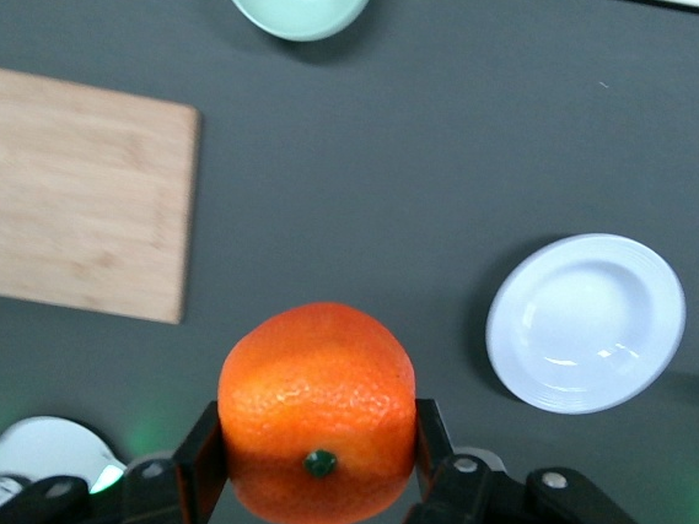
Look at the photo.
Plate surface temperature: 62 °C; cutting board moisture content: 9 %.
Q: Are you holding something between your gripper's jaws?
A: Yes, there is a fruit between my gripper's jaws.
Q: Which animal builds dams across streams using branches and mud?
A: Beavers build dams across streams using branches and mud.
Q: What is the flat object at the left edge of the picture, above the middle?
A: It is a wooden cutting board.
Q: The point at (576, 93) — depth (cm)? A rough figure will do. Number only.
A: 48
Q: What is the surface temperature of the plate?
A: The plate's surface temperature is 62 °C.
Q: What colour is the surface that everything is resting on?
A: The surface is dark grey.
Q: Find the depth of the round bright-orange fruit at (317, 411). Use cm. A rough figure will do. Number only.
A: 13
